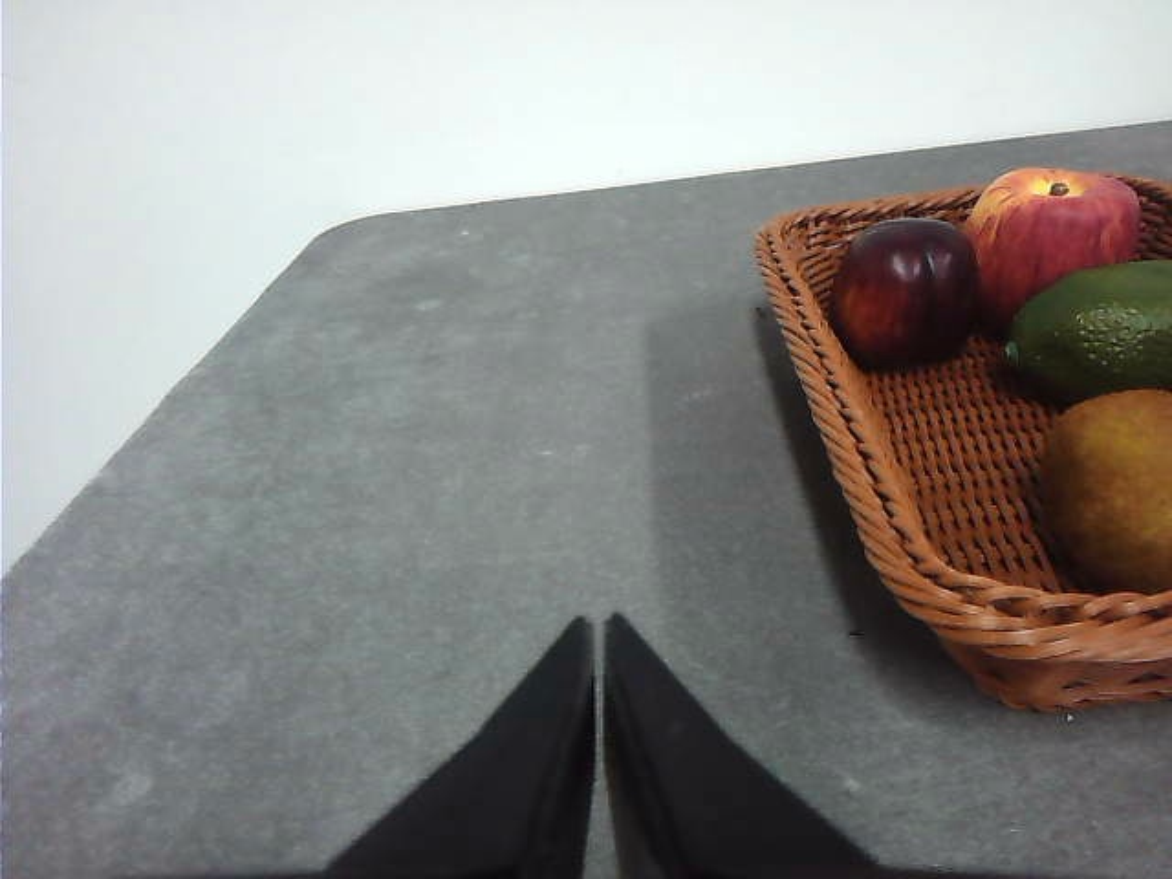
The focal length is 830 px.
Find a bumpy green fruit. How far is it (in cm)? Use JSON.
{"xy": [1097, 328], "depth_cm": 30.9}
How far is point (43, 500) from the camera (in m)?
0.858
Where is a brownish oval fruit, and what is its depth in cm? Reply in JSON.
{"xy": [1110, 488], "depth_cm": 23.7}
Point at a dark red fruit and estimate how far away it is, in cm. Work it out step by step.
Location: (903, 290)
Edges: (905, 218), (905, 368)
Size in pixels = 368 − 218 = 150 px
Real size ≈ 6.5 cm
Depth = focal length × real size / size in pixels = 830 × 6.5 / 150 = 36.0 cm
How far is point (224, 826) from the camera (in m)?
0.237
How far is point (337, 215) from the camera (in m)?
0.723
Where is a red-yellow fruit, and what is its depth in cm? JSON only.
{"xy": [1055, 220], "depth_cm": 34.3}
